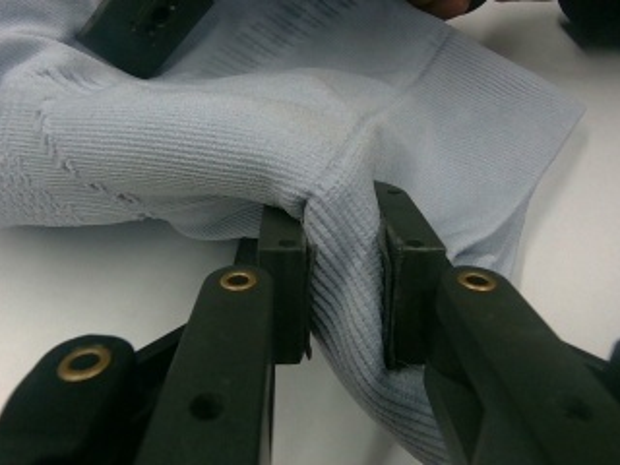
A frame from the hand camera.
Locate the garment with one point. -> <183, 124>
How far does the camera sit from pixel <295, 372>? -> About 123 mm.
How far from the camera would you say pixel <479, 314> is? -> Around 67 mm.
